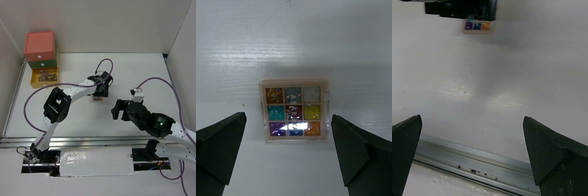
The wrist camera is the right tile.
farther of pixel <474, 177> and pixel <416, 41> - pixel <416, 41>
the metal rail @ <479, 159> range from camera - 36.0 centimeters
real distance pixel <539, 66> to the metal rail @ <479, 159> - 21.7 centimeters
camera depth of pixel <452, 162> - 37.9 centimeters
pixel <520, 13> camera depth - 36.7 centimeters
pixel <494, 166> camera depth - 35.1 centimeters
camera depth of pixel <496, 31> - 37.6 centimeters
